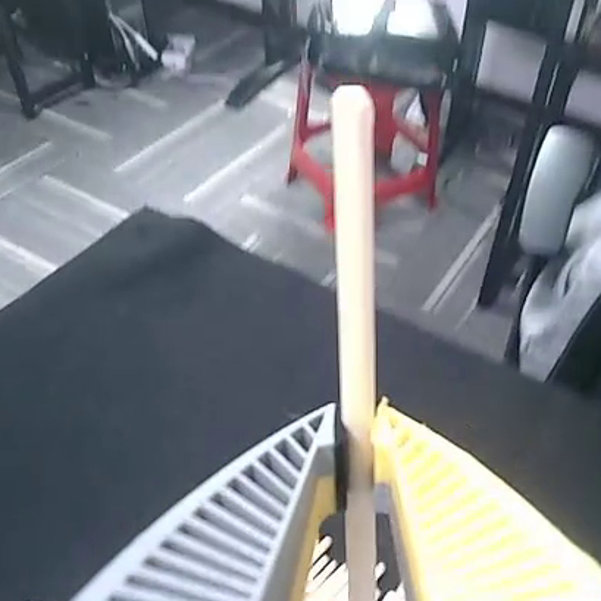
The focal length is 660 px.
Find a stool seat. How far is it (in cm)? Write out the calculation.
Position in the image: (376, 34)
Endpoints: (309, 23), (458, 47)
Apparent size = sqrt((458 - 309)**2 + (47 - 23)**2) = 151 px
True size ~ 33.1 cm
Depth = focal length * true size / apparent size = 660 * 33.1 / 151 = 144.7 cm
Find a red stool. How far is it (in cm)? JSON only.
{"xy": [390, 59], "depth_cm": 143.5}
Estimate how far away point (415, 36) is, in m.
1.417
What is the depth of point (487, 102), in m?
2.104
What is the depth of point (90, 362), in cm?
48.4
